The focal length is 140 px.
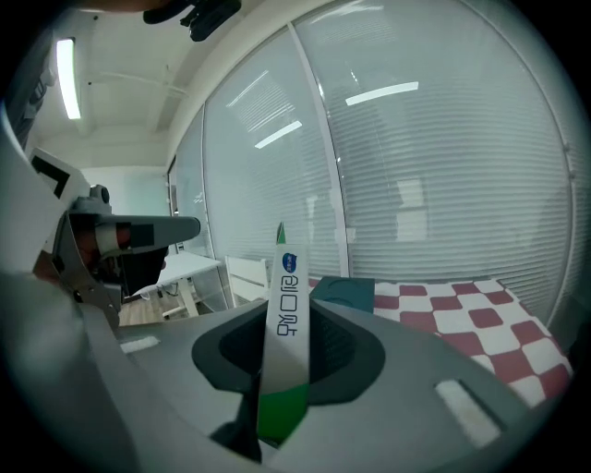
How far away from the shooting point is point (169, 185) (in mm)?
1897

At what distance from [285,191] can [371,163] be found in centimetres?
35.4

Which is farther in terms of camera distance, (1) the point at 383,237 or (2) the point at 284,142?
(2) the point at 284,142

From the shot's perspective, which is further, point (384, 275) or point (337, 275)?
point (337, 275)

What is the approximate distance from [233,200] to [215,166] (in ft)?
1.116

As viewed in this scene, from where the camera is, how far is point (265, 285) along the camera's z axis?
0.574 metres

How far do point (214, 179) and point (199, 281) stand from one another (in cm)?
122.1

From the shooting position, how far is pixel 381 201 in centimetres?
40.6

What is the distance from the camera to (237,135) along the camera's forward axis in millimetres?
691

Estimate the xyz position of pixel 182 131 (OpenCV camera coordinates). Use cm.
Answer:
(-142.2, -128.0, 120.9)

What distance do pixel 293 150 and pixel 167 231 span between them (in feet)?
1.877

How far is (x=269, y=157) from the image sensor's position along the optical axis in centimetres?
60.3

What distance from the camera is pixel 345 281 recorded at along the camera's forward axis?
34.0cm

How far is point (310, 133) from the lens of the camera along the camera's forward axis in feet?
1.570

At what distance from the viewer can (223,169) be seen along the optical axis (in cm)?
80.3

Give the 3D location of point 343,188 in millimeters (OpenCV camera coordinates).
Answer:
(167, -159, 465)

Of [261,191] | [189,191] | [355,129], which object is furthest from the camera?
[189,191]

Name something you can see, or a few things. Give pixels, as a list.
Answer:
- box (284, 315)
